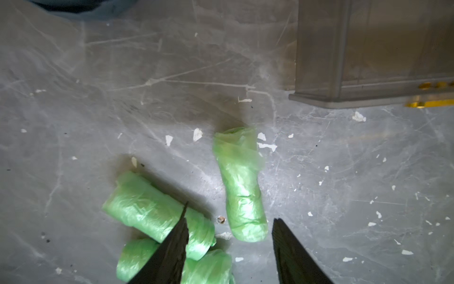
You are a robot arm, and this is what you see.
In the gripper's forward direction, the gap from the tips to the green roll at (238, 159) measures 4.7 cm.
